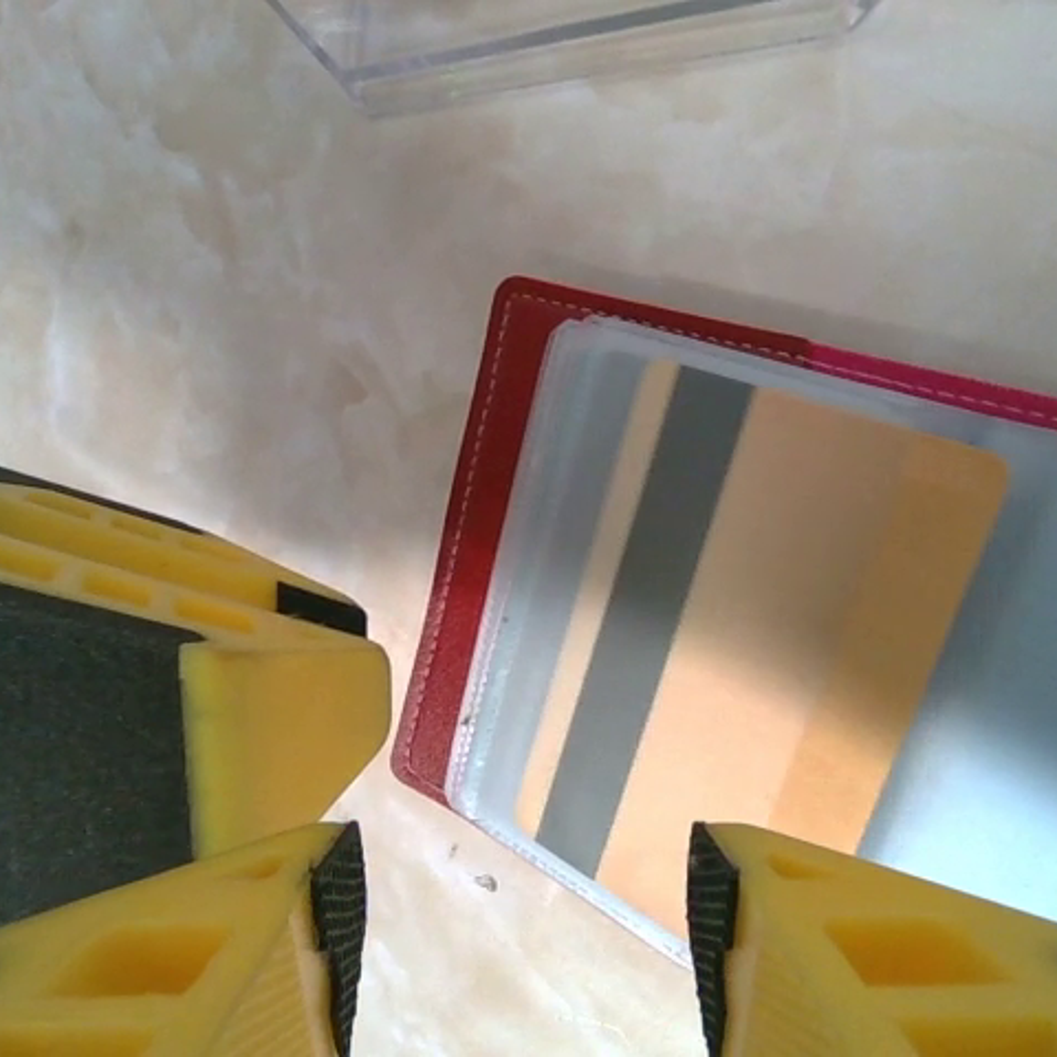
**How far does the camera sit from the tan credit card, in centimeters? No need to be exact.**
Around 13 centimetres.

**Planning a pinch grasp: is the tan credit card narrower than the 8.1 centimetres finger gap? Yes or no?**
Yes.

